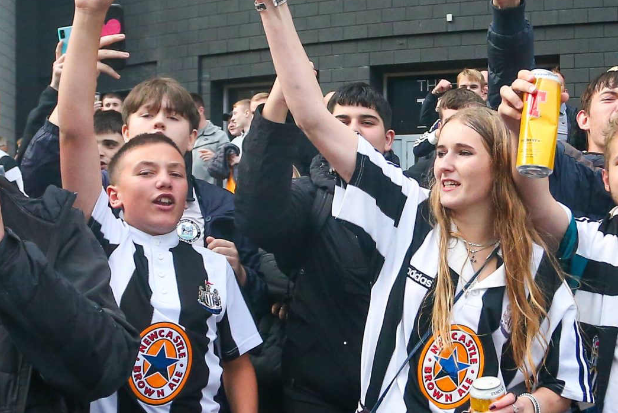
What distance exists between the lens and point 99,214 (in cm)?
301

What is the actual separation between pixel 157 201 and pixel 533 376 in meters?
1.31

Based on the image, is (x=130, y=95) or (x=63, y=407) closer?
(x=63, y=407)

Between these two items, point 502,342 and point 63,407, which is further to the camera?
point 502,342

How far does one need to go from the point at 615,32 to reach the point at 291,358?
904 centimetres

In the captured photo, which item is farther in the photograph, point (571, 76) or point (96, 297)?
point (571, 76)

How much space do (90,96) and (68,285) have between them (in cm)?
88

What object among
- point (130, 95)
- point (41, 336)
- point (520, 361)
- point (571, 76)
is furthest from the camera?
point (571, 76)

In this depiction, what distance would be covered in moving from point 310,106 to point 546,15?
9.42m

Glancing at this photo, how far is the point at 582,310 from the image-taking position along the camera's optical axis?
2786 millimetres

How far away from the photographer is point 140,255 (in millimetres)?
3085

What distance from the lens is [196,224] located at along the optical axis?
3612mm

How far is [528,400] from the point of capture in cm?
259

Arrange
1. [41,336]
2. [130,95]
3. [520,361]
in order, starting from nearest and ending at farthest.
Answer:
[41,336], [520,361], [130,95]

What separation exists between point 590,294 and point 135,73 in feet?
39.7

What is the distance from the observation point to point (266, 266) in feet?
14.1

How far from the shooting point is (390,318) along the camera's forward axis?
282 cm

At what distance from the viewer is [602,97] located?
14.6 feet

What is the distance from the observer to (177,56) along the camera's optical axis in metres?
13.7

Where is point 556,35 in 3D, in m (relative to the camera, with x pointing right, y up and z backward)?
(3.03, 2.08, -11.61)

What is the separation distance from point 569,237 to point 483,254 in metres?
0.27

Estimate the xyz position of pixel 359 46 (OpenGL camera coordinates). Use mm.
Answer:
(669, 2046, -12423)

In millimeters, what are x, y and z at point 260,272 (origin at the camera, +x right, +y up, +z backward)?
(-213, -297, -4282)
